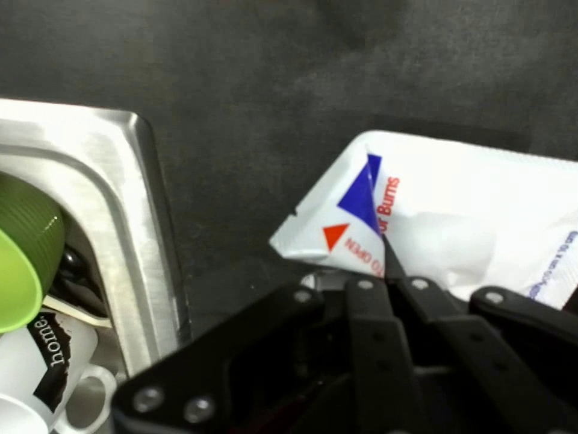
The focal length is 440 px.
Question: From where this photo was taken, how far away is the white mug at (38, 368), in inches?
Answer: Approximately 15.6 inches.

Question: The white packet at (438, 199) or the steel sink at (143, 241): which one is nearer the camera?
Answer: The white packet.

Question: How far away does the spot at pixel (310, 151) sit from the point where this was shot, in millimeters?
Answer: Approximately 192 millimeters.

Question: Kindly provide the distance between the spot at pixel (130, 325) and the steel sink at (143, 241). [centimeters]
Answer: Approximately 6.8 centimeters.

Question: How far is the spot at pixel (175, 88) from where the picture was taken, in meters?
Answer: Approximately 0.178 meters.

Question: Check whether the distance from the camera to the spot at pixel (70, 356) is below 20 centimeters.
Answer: No.

